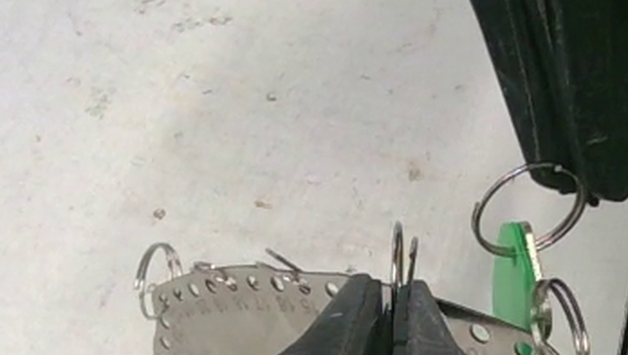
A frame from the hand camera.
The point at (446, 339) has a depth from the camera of 10.6 centimetres.
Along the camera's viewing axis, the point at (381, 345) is 11.9 centimetres out.
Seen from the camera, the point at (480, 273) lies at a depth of 30.0 centimetres.
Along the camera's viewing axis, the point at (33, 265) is 33.0 centimetres out.
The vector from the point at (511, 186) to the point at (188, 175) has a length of 14.0 centimetres.
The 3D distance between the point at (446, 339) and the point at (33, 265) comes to 25.9 centimetres.
